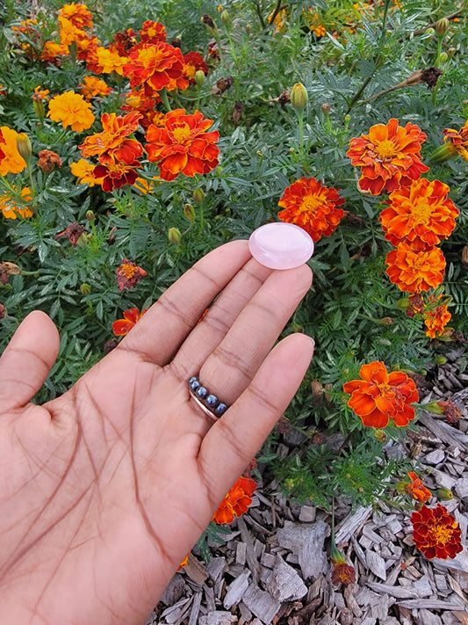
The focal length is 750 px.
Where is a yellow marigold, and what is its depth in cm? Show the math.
Position in the image: (71, 111)
Edges: (50, 100), (92, 122)
Span in pixels = sqrt((92 - 50)^2 + (122 - 100)^2) = 47 px
Physical span: about 4.1 cm
Distance = focal length * physical span / span in pixels = 750 * 4.1 / 47 = 65.4 cm
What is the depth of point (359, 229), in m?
0.570
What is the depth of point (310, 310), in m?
0.604
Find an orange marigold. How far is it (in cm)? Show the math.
Position in the image: (388, 156)
Edges: (359, 179), (425, 134)
Span in pixels = sqrt((425 - 359)^2 + (179 - 134)^2) = 80 px
Physical span: about 5.1 cm
Distance = focal length * physical span / span in pixels = 750 * 5.1 / 80 = 47.8 cm
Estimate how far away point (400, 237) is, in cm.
48.9
